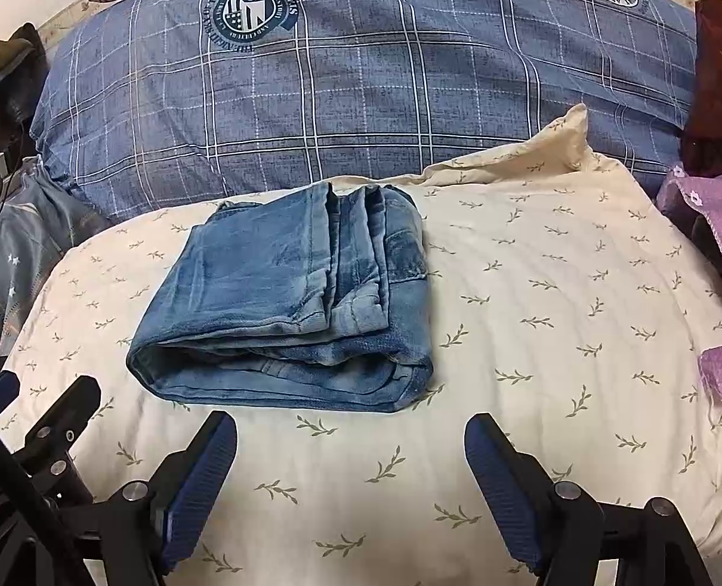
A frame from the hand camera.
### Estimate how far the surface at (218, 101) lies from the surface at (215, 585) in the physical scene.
They're about 598mm apart.

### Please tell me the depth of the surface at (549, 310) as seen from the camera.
Approximately 284mm.

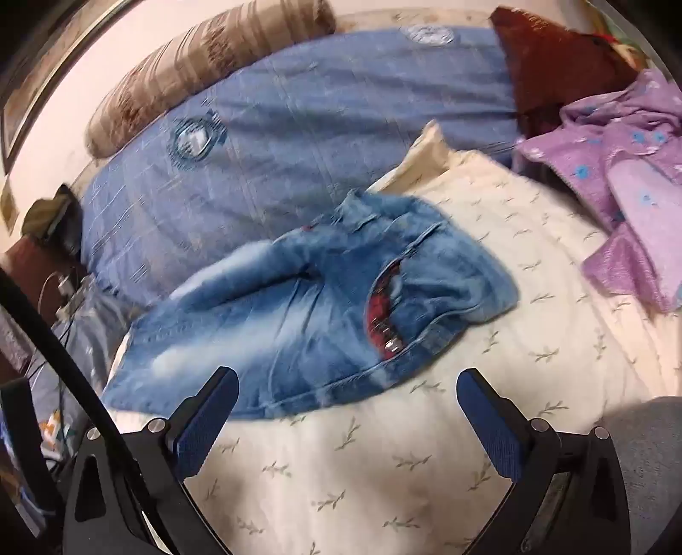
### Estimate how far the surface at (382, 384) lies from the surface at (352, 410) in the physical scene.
They're about 34mm apart.

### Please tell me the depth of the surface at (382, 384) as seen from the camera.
Approximately 195mm.

